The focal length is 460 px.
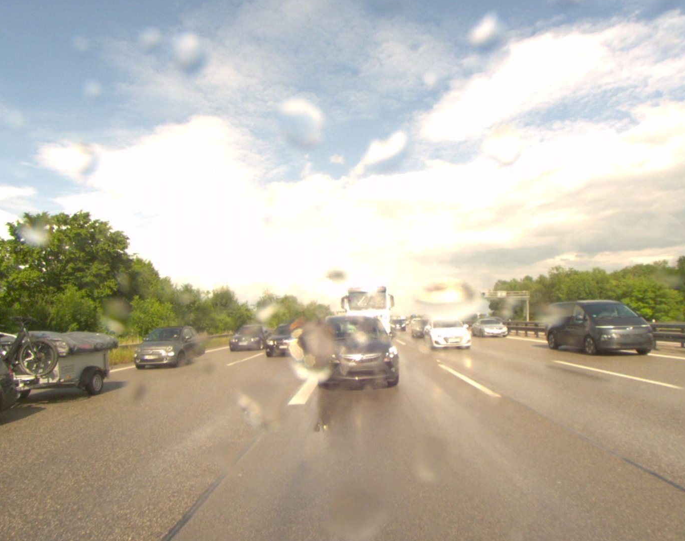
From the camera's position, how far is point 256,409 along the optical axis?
841 cm

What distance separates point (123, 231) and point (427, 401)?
3170 cm

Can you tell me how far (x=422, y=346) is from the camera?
2324 centimetres

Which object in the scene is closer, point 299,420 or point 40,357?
point 299,420

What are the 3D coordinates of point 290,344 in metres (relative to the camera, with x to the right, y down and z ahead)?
(-2.18, 3.17, 19.19)

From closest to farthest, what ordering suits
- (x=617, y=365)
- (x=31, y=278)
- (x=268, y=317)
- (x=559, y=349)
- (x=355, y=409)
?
(x=355, y=409) < (x=617, y=365) < (x=559, y=349) < (x=31, y=278) < (x=268, y=317)

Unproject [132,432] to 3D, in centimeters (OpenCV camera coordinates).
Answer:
(-328, 254, 700)

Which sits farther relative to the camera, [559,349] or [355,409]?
[559,349]

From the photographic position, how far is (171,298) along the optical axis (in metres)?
37.2

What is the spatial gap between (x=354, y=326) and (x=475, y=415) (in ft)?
14.5

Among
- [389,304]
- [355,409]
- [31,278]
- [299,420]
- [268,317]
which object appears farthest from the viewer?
[268,317]

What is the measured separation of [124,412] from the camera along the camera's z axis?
8.47 metres

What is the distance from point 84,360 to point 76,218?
82.7ft

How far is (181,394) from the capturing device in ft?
34.9

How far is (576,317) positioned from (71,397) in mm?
16092

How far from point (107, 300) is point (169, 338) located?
650 inches

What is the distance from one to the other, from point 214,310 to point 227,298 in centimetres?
782

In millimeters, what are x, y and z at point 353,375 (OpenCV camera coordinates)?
(244, 2246, 9548)

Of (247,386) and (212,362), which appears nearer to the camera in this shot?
(247,386)

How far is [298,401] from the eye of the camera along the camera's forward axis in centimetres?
916

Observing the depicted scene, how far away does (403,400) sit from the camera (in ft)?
28.9

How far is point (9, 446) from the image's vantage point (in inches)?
252

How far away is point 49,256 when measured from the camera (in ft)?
113
